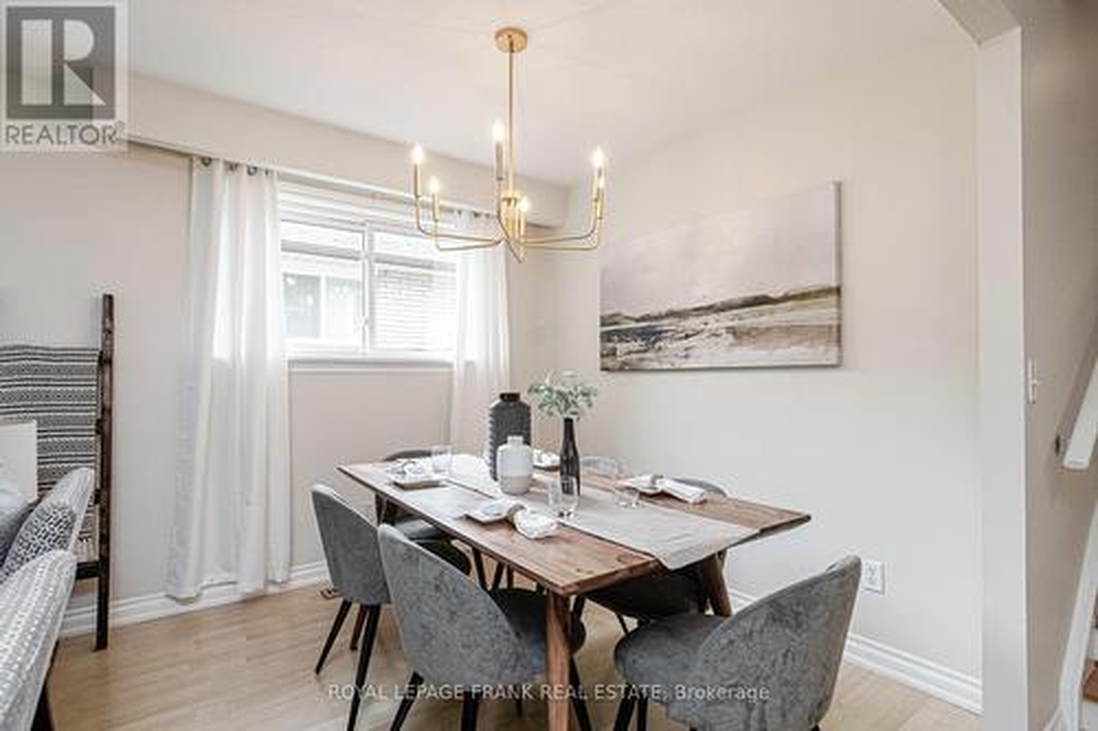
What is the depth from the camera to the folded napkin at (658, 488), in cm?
204.8
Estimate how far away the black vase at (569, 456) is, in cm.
193.5
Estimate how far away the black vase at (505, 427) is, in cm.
221.7
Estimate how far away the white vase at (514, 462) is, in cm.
199.4
